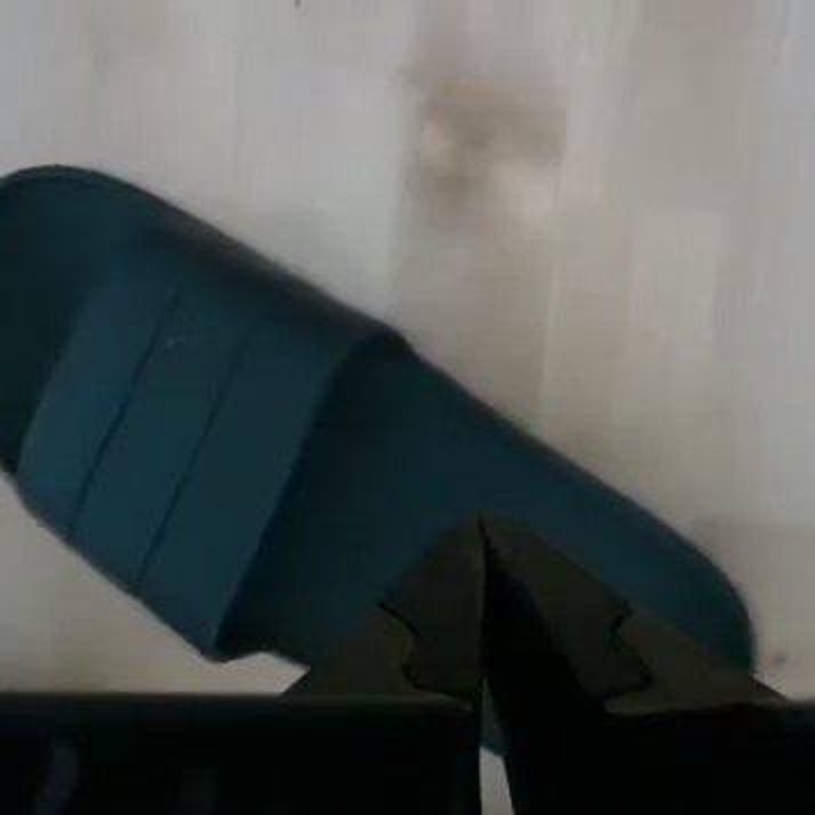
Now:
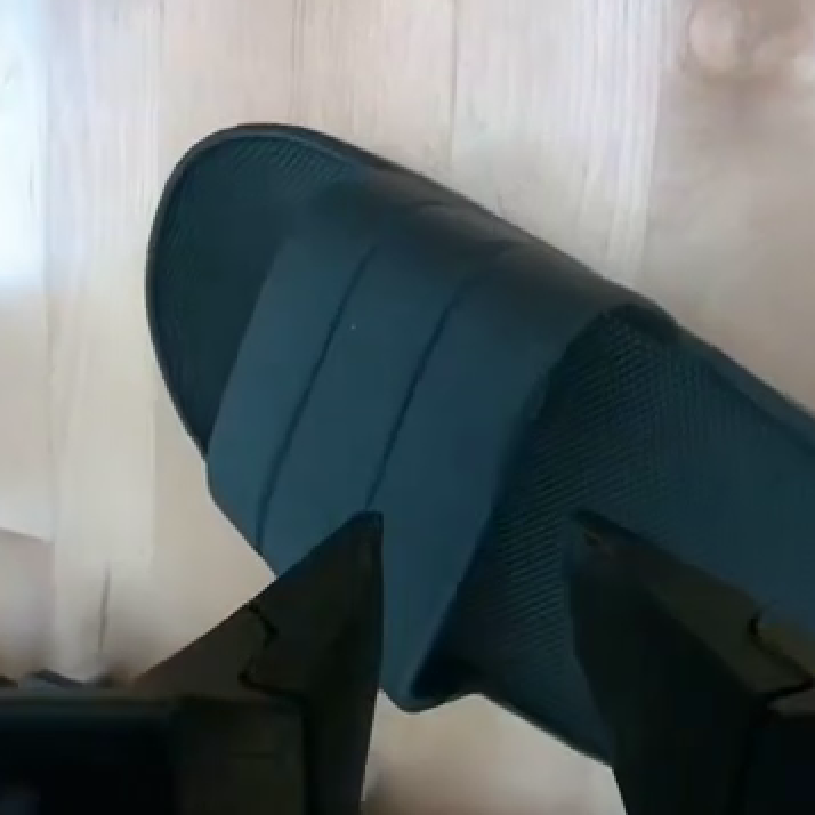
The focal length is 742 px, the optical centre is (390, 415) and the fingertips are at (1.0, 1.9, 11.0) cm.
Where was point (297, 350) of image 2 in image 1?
[121, 360]
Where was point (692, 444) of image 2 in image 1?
[427, 437]
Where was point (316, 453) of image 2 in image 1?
[136, 447]
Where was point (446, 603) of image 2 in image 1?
[240, 577]
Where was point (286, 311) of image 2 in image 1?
[110, 328]
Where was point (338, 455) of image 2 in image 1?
[158, 448]
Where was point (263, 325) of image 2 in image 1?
[86, 338]
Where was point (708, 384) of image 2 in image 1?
[437, 396]
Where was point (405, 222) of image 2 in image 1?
[211, 260]
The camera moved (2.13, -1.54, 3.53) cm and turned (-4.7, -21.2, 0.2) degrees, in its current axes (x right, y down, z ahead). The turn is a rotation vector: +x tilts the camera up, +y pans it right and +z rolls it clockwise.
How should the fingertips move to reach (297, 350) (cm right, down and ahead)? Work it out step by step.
Match in image 1: (121, 360)
Lens distortion: small
With the camera's turn undone = (121, 360) rotated by (4.7, 21.2, -0.2) degrees = (405, 303)
Shift in x = 405 − 297 = 108 px
Pixels from centre = 405 − 390 = 15 px
Depth = (focal length × move right − pixels from centre × move ahead) / shift = (742 × 2.13 − 15 × 3.53) / 108 = (1580.46 − 52.95) / 108 = 1527.51 / 108 = 14.1 cm
Right of the camera = (x − centre x) × depth / focal length = (297 − 390) × 14.1 / 742 = -1.8 cm
Down from the camera = (y − centre y) × depth / focal length = (350 − 415) × 14.1 / 742 = -1.2 cm
From the fingertips = (right, down, depth) − fingertips = (-1.8, -1.2, 14.1) − (1.0, 1.9, 11.0) = (-2.8, -3.1, 3.1) cm
Between the fingers? no
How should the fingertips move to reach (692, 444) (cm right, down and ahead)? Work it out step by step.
Match in image 1: (427, 437)
Lens distortion: small
With the camera's turn undone = (427, 437) rotated by (4.7, 21.2, -0.2) degrees = (722, 374)
Shift in y = 374 − 444 = -70 px
Pixels from centre = 374 − 415 = -41 px
Depth = (focal length × move down − pixels from centre × move ahead) / shift = (742 × (-1.54) − (-41) × 3.53) / (-70) = (-1142.68 − (-144.73)) / (-70) = -997.95 / (-70) = 14.3 cm
Right of the camera = (x − centre x) × depth / focal length = (692 − 390) × 14.3 / 742 = 5.8 cm
Down from the camera = (y − centre y) × depth / focal length = (444 − 415) × 14.3 / 742 = 0.6 cm
From the fingertips = (right, down, depth) − fingertips = (5.8, 0.6, 14.3) − (1.0, 1.9, 11.0) = (4.8, -1.3, 3.3) cm
Between the fingers? no
